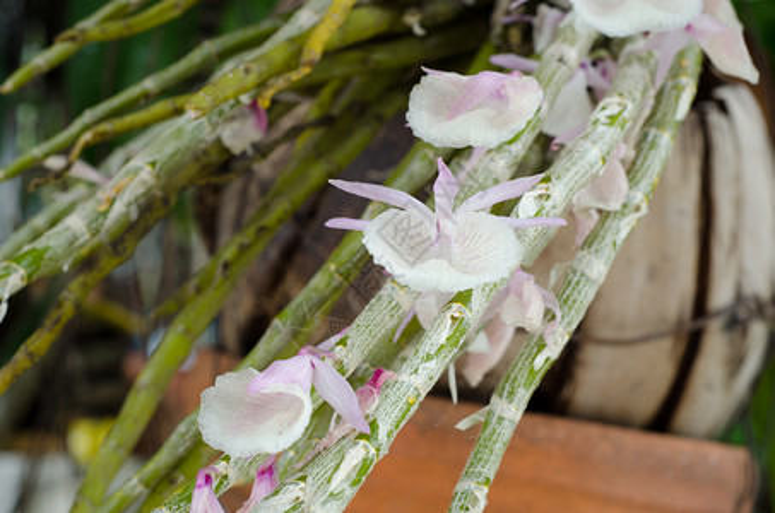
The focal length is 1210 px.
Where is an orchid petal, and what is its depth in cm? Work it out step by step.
Pixel: (449, 265)
Opposite edges: (365, 245), (519, 255)
Apparent size = √((519 − 365)² + (255 − 245)²) = 154 px
Physical size ≈ 3.5 cm
Depth = focal length × physical size ÷ apparent size = 1210 × 3.5 ÷ 154 = 27.5 cm
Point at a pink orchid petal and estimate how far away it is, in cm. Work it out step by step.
Pixel: (473, 108)
Opposite edges: (408, 115), (541, 101)
Apparent size = √((541 − 408)² + (115 − 101)²) = 134 px
Physical size ≈ 3.4 cm
Depth = focal length × physical size ÷ apparent size = 1210 × 3.4 ÷ 134 = 30.7 cm
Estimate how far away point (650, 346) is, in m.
0.438
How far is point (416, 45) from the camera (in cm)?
41.9
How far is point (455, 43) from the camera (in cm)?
43.2
